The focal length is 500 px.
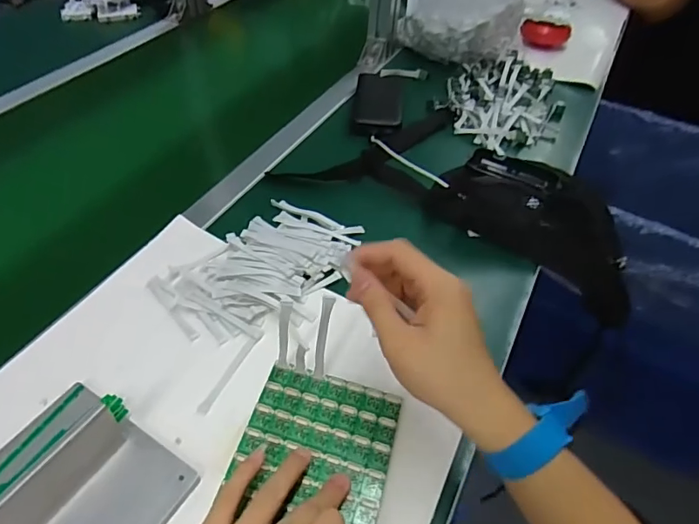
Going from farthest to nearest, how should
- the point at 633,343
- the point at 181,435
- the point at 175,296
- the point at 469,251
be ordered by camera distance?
1. the point at 633,343
2. the point at 469,251
3. the point at 175,296
4. the point at 181,435

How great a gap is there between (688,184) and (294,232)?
1.145 meters

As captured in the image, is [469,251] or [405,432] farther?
[469,251]

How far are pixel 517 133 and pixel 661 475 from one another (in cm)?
79.8

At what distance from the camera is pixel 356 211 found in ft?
1.983

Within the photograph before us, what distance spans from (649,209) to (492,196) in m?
0.983

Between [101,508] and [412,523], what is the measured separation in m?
0.225

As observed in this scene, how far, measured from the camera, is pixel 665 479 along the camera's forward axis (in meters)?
1.072

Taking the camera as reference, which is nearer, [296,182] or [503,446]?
[503,446]

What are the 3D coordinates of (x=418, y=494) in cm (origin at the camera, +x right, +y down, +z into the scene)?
(5.1, 17.7, 38.4)

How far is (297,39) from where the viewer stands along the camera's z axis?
5.094ft

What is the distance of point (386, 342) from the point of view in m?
0.344

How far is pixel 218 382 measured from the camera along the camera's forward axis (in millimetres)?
429

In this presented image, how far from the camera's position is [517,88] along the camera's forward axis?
79.7cm

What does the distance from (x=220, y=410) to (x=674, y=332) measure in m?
0.942

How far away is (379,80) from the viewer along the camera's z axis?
2.694ft

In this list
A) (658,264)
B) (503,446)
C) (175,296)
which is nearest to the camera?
(503,446)

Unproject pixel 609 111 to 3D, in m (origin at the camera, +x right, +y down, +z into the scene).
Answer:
(0.628, -0.365, 1.276)

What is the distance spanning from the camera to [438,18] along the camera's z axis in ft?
2.861

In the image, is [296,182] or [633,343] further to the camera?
[633,343]

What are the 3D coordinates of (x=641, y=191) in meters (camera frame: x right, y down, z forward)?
(0.742, -0.182, 1.353)

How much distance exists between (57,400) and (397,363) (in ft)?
0.924

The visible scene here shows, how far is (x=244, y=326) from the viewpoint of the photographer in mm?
468
